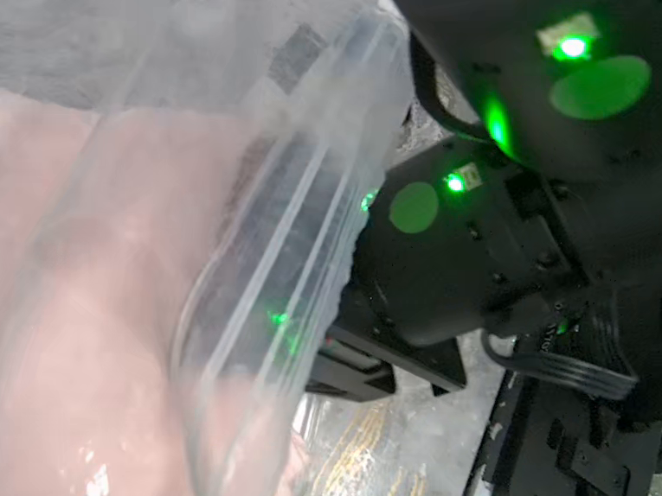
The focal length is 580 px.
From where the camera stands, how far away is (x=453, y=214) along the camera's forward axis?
183mm

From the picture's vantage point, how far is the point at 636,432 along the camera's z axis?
0.331 metres

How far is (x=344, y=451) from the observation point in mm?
280

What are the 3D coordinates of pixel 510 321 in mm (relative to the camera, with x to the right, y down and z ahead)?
(52, 21, 190)

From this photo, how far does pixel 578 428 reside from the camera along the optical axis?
1.059 feet

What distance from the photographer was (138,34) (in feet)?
1.048

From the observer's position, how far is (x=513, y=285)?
183mm

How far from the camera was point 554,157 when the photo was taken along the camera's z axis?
0.458 feet

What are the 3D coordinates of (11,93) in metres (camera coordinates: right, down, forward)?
(-0.155, -0.070, 0.258)

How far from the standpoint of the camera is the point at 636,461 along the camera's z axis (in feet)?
1.072

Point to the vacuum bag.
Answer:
[260,310]

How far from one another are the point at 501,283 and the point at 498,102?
0.070 m
